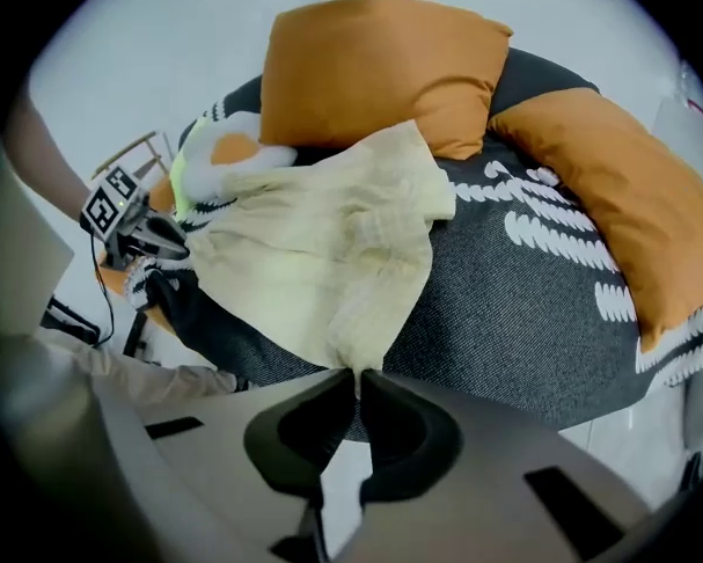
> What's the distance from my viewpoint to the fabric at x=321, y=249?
~0.172 metres
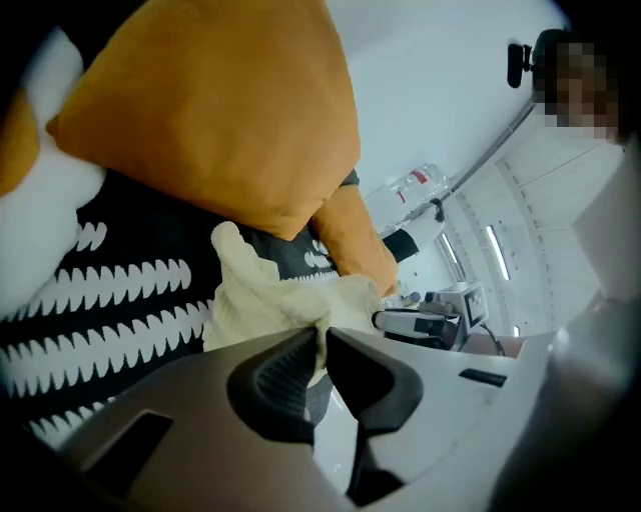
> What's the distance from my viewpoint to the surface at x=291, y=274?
~0.346 metres
